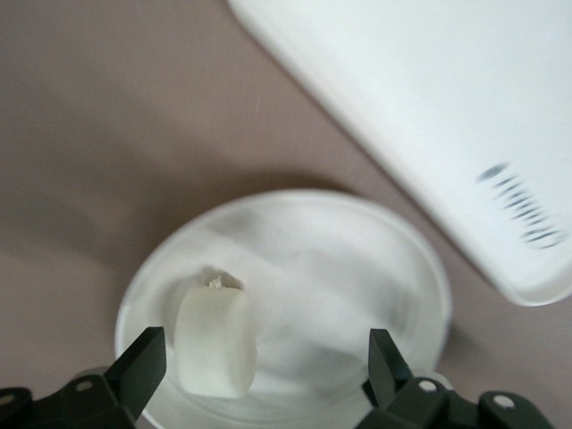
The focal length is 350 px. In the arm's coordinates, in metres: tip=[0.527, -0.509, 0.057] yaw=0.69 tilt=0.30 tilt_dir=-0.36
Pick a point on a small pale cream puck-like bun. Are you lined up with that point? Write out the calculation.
Small pale cream puck-like bun: at (214, 345)
Going straight down, the gripper lands at: (259, 294)
Error right in the image ≈ -0.026 m
Error up in the image ≈ -0.005 m
Image right, in the arm's axes = (cos(yaw), sin(yaw)) = (cos(0.69), sin(0.69)) = (0.771, 0.637)
Image up, in the arm's axes = (-sin(yaw), cos(yaw)) = (-0.637, 0.771)
Move = error right × image right + error up × image up = -0.026 × (0.771, 0.637) + (-0.005) × (-0.637, 0.771) = (-0.017, -0.020) m
Target = tip + move = (0.527, -0.509) + (-0.017, -0.020) = (0.510, -0.529) m
Distance to move = √((-0.017)² + (-0.020)²) = 0.026 m
Lined up (within 0.02 m)? 0.026 ≥ 0.02, so no
